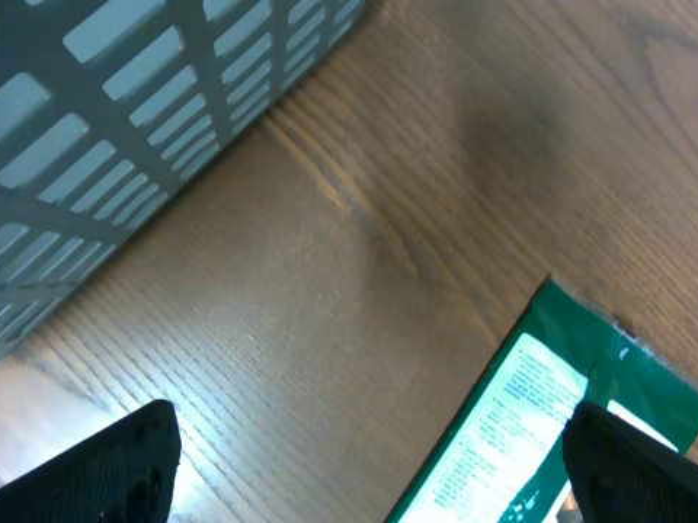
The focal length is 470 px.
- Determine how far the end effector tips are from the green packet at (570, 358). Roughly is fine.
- 246 mm
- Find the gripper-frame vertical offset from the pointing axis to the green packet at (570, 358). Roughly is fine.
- 116 mm down
